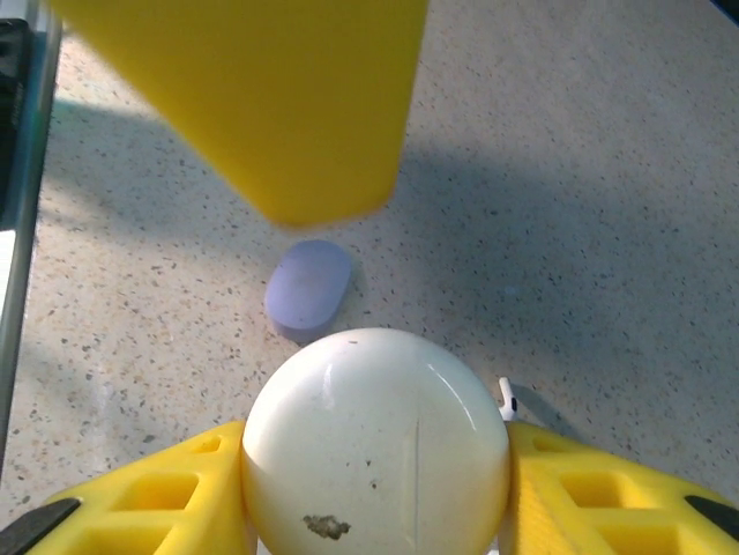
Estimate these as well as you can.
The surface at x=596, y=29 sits 0.478 meters from the camera.
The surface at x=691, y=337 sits 0.290 meters from the camera.
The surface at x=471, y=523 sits 0.075 meters from the camera.
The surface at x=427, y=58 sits 0.414 meters from the camera.
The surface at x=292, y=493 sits 0.075 meters from the camera.
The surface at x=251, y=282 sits 0.272 meters from the camera.
